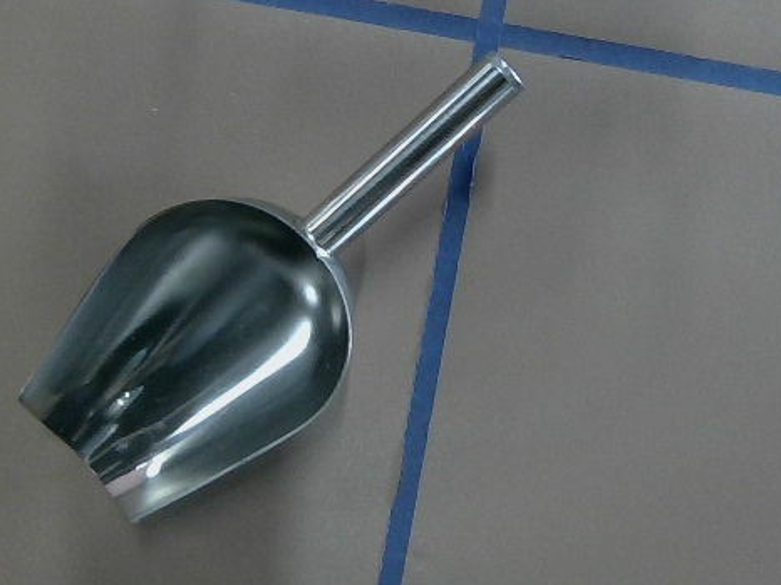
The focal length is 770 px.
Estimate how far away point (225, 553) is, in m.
0.332
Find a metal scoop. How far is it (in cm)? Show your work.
Location: (201, 352)
Edge pixels: (87, 462), (495, 54)
Span in the image = sqrt((495 - 87)^2 + (462 - 54)^2) = 577 px
True span: about 22.8 cm
Distance = focal length * true span / span in the image = 770 * 22.8 / 577 = 30.4 cm
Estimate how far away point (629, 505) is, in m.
0.331
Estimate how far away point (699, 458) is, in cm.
33.0
